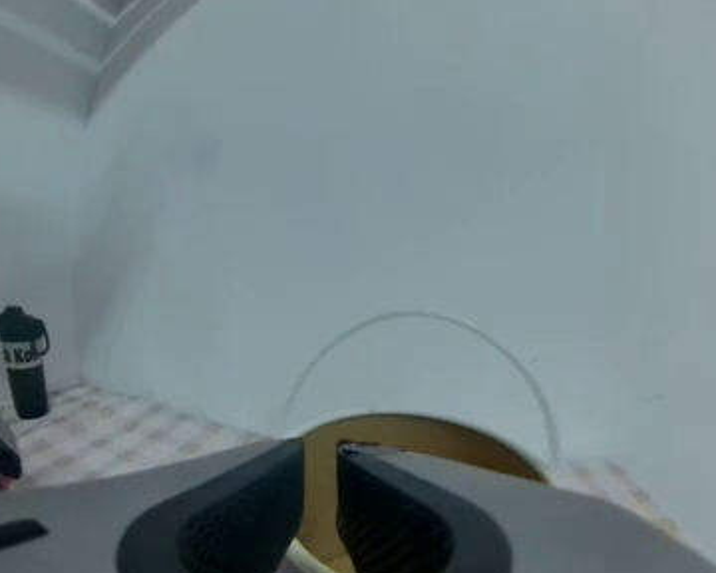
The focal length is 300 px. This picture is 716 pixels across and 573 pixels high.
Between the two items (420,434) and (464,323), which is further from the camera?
(464,323)

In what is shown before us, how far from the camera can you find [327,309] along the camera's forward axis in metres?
0.481

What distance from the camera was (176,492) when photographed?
5.6 cm

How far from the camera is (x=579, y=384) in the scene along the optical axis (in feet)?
1.419

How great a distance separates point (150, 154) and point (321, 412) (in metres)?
0.633

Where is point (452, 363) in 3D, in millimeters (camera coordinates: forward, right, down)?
(459, 150, 119)

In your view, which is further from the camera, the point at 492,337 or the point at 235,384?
the point at 235,384

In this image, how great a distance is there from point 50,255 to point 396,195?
0.807m

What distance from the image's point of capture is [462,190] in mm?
452

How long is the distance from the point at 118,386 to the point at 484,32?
106.0 cm

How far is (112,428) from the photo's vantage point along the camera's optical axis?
406mm

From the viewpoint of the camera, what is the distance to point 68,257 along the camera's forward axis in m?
0.556

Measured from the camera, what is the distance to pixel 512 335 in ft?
1.467

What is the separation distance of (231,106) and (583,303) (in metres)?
0.712

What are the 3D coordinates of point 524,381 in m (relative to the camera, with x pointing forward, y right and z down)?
(0.445, 0.268, 0.149)

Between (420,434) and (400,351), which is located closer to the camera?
(420,434)

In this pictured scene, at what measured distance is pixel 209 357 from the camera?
1.672 feet

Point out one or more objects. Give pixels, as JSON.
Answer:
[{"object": "thin wire handle", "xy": [414, 315]}]
